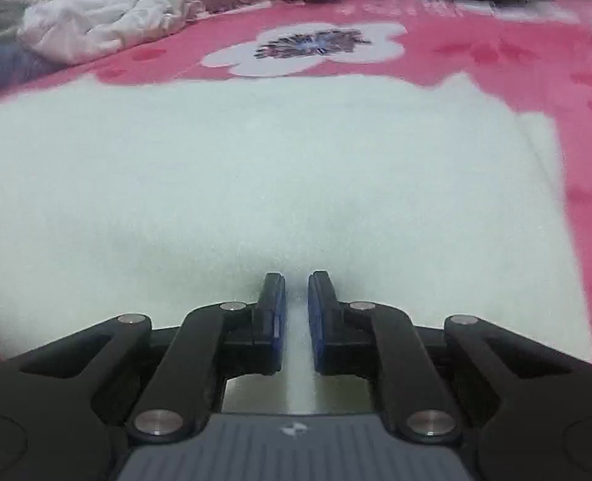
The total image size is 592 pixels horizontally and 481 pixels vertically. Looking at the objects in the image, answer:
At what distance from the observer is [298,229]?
170 mm

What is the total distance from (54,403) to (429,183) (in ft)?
0.518

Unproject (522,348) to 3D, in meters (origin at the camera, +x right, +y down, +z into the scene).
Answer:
(0.042, 0.021, 0.078)

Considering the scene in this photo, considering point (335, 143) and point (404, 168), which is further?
point (335, 143)

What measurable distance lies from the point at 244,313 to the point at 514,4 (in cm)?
88.5

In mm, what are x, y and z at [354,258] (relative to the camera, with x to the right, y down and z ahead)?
(19, 6, 153)

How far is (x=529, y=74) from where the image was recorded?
0.408m

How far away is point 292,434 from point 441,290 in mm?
90

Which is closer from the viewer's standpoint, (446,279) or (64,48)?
(446,279)

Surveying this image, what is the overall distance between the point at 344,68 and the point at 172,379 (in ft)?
1.415

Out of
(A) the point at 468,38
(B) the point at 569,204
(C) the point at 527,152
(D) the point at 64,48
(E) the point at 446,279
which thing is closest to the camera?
(E) the point at 446,279

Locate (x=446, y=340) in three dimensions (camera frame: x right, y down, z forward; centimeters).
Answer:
(3.0, 2.1, 8.9)

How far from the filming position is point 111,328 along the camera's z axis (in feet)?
0.289

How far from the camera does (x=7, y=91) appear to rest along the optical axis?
0.550 m

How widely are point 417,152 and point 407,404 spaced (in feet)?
0.512

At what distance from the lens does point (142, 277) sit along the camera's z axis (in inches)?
6.18

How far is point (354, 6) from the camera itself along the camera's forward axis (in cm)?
70.9

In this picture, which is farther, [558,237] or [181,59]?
[181,59]

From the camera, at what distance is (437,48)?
0.491 meters

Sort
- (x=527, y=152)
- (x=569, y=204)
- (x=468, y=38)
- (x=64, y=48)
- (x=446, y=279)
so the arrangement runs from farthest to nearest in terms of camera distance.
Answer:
(x=64, y=48)
(x=468, y=38)
(x=569, y=204)
(x=527, y=152)
(x=446, y=279)

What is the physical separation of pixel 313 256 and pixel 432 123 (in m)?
0.110

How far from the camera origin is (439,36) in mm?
533

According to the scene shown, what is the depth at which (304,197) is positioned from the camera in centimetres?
18.5
